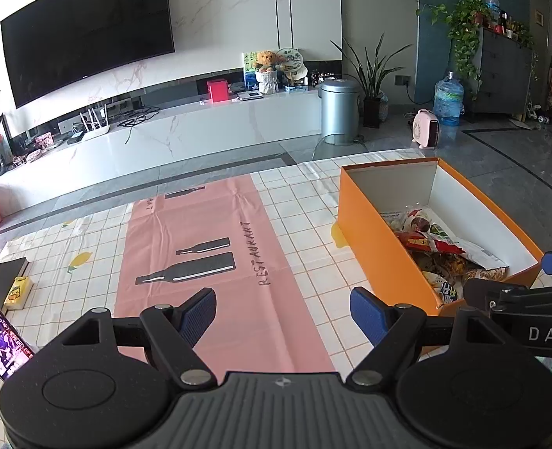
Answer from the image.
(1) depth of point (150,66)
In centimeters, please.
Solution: Approx. 157.3 centimeters
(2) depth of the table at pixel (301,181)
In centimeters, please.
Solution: Approx. 66.1 centimeters
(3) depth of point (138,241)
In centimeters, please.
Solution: Approx. 53.5 centimeters
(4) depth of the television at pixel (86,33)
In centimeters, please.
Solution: Approx. 120.2 centimeters
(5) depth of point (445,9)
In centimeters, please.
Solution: Approx. 160.6 centimeters
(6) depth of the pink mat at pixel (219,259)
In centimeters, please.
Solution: Approx. 48.4 centimeters
